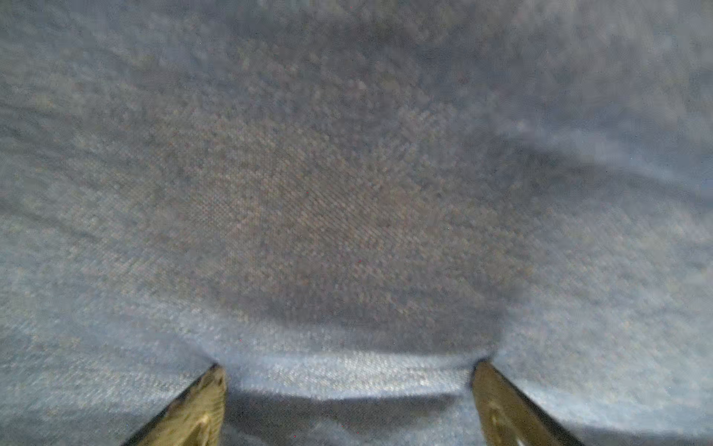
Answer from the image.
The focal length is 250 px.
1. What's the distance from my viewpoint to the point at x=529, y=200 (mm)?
77
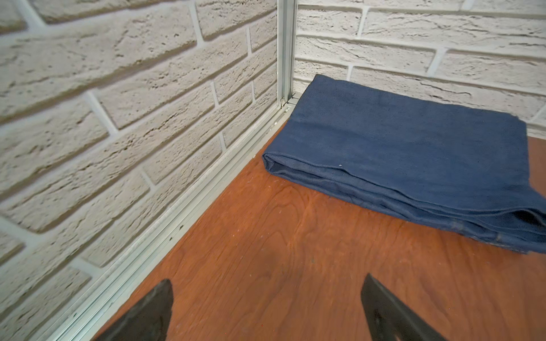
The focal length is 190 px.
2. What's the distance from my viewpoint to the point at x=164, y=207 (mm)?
314
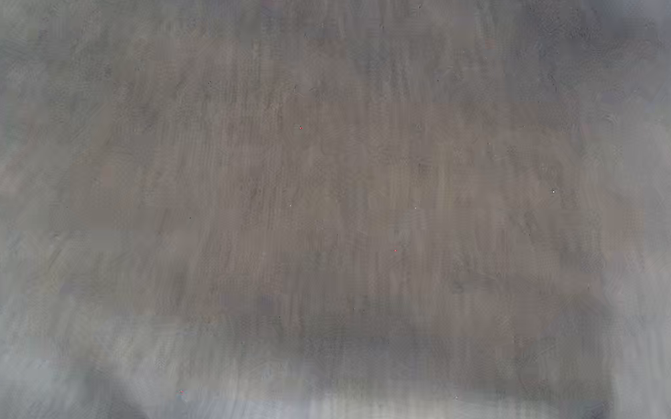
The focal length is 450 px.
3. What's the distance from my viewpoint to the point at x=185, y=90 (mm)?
99
